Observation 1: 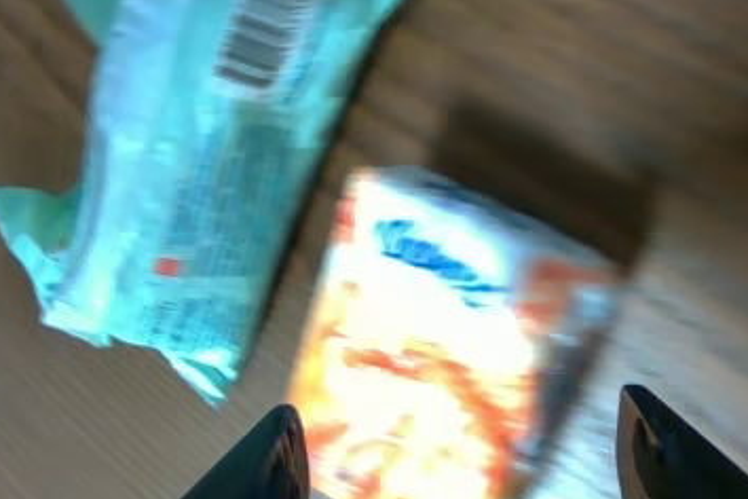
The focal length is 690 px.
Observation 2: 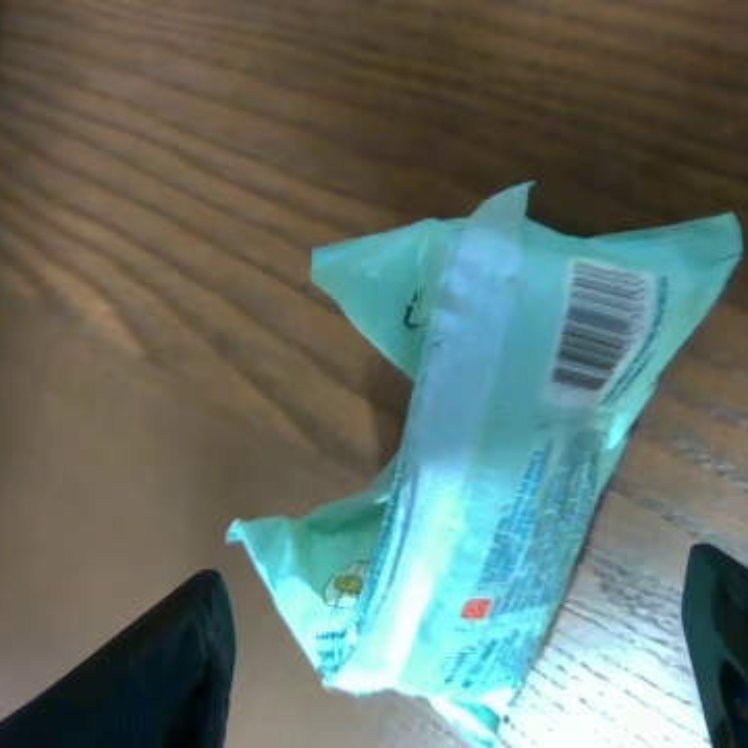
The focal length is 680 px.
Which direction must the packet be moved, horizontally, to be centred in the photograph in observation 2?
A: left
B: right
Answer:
A
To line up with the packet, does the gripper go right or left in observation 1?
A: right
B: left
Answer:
B
